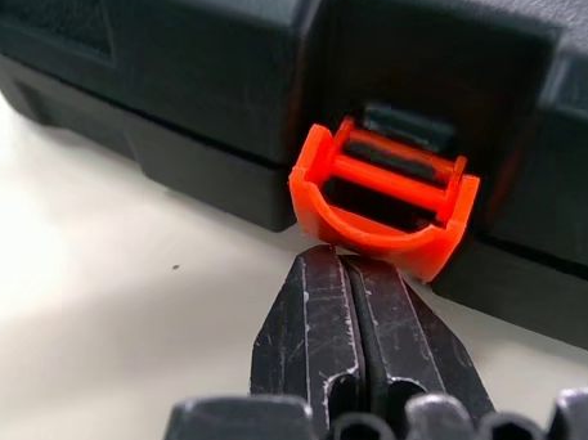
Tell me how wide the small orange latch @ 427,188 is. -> 2.6 centimetres
